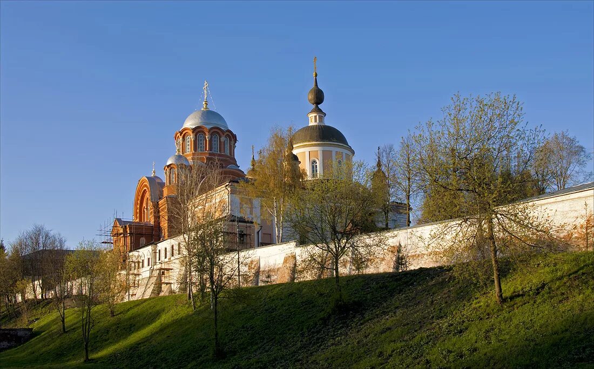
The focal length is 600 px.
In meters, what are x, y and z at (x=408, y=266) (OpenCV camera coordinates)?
(4.17, 3.05, 22.53)

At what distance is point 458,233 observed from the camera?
16.1 m

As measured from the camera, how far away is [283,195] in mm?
32625

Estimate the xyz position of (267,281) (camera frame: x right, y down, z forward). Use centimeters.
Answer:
(-142, 459, 2848)

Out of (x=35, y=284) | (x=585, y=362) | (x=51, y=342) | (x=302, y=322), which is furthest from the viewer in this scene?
(x=35, y=284)

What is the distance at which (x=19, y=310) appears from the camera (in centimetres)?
4925

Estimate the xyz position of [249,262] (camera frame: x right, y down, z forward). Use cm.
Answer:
(-233, 386, 2973)

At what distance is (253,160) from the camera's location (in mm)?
38062

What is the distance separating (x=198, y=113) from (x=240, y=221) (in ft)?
60.0

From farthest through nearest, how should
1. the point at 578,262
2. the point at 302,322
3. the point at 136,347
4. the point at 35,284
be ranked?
1. the point at 35,284
2. the point at 136,347
3. the point at 302,322
4. the point at 578,262

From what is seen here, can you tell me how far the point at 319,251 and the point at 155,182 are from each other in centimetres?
2876

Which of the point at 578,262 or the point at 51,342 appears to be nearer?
the point at 578,262

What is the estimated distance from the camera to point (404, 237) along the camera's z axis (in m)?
23.0

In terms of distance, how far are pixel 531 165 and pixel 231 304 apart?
12356mm

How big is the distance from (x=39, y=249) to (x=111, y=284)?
30.8 metres

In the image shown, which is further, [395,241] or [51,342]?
[51,342]

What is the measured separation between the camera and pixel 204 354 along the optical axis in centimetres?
2158

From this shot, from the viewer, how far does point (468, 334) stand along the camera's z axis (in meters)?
14.7

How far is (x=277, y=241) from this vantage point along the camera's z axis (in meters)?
33.3

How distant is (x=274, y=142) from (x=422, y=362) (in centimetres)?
2185

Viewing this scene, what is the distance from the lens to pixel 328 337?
60.7 feet

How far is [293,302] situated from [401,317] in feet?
21.1

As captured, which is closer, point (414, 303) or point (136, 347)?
point (414, 303)
